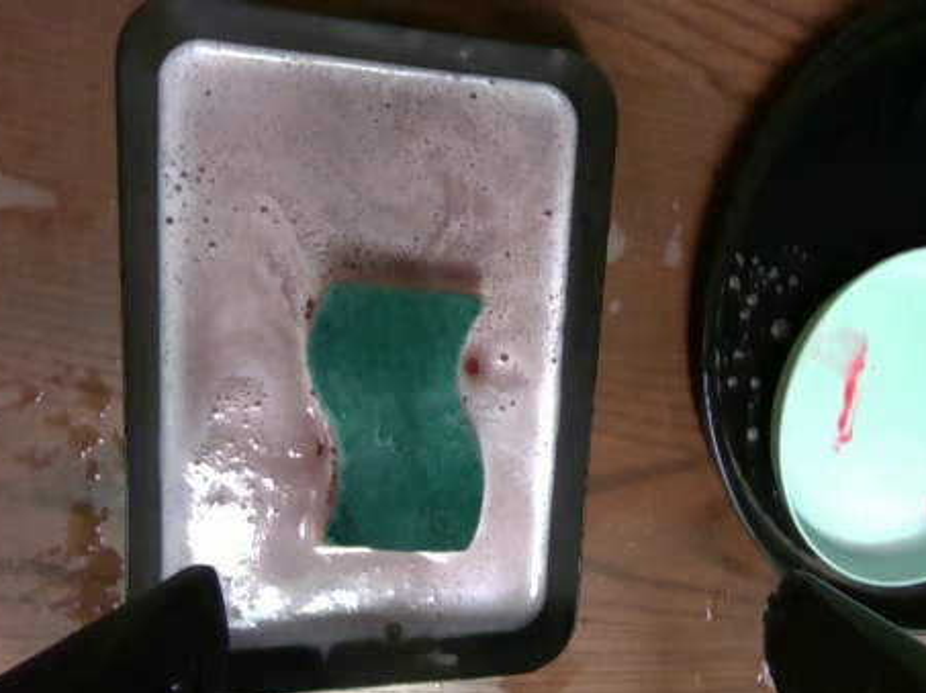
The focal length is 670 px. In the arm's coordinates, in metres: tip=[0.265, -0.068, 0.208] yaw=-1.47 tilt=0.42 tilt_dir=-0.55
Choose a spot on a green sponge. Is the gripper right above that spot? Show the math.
Green sponge: at (391, 330)
Where the gripper would land: (376, 394)
Error right in the picture ≈ 0.006 m
Error up in the picture ≈ 0.027 m
Picture right, in the arm's axes = (cos(yaw), sin(yaw)) = (cos(-1.47), sin(-1.47)) = (0.101, -0.995)
Picture up, in the arm's axes = (-sin(yaw), cos(yaw)) = (0.995, 0.101)
Move = error right · picture right + error up · picture up = 0.006 · (0.101, -0.995) + 0.027 · (0.995, 0.101) = (0.027, -0.003) m
Goal = tip + move = (0.265, -0.068) + (0.027, -0.003) = (0.292, -0.071) m
Length of the move = √(0.027² + (-0.003)²) = 0.027 m
Lined up (within 0.02 m)? 0.027 ≥ 0.02, so no
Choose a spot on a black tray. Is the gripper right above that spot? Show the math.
Black tray: at (391, 661)
Where the gripper would land: (376, 394)
Error right in the picture ≈ 0.006 m
Error up in the picture ≈ -0.124 m
Picture right, in the arm's axes = (cos(yaw), sin(yaw)) = (cos(-1.47), sin(-1.47)) = (0.101, -0.995)
Picture up, in the arm's axes = (-sin(yaw), cos(yaw)) = (0.995, 0.101)
Move = error right · picture right + error up · picture up = 0.006 · (0.101, -0.995) + (-0.124) · (0.995, 0.101) = (-0.123, -0.018) m
Goal = tip + move = (0.265, -0.068) + (-0.123, -0.018) = (0.142, -0.086) m
Length of the move = √((-0.123)² + (-0.018)²) = 0.124 m
Lined up (within 0.02 m)? 0.124 ≥ 0.02, so no
